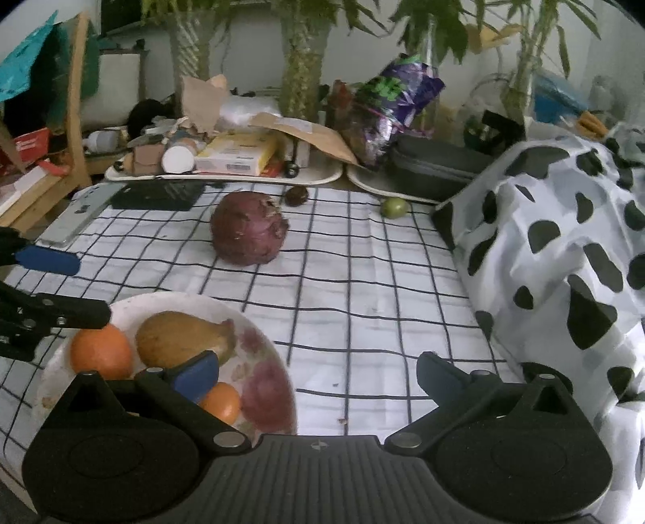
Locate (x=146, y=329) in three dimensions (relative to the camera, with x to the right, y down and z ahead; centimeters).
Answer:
(-12.4, 3.5, 18.9)

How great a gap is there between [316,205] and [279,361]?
260 mm

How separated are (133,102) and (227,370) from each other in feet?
3.400

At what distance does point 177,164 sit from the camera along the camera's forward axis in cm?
41.4

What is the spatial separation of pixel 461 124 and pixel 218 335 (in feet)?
1.899

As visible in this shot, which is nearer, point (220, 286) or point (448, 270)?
point (220, 286)

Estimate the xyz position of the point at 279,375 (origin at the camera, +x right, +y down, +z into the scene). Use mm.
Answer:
(-27, 63, 191)

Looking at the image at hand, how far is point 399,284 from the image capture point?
0.301m

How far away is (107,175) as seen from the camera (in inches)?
16.62

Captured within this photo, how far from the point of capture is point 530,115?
0.451 m

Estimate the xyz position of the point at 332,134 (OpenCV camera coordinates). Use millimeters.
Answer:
(21, -240, 455)

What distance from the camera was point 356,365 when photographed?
0.231 m

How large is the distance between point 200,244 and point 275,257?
0.094 metres

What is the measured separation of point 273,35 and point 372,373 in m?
1.076

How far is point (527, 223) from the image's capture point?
0.277 metres

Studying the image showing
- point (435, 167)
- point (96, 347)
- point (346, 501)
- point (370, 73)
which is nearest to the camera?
point (346, 501)

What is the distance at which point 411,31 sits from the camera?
15.91 inches

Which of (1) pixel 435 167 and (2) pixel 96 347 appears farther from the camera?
(1) pixel 435 167

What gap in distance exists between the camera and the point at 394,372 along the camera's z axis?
0.227 metres

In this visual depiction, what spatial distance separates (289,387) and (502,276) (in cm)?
24.3

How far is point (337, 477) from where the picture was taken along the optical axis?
0.046 metres

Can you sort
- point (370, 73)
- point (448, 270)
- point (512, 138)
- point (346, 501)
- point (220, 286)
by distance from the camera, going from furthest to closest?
1. point (370, 73)
2. point (512, 138)
3. point (448, 270)
4. point (220, 286)
5. point (346, 501)

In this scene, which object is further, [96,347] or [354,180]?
[354,180]
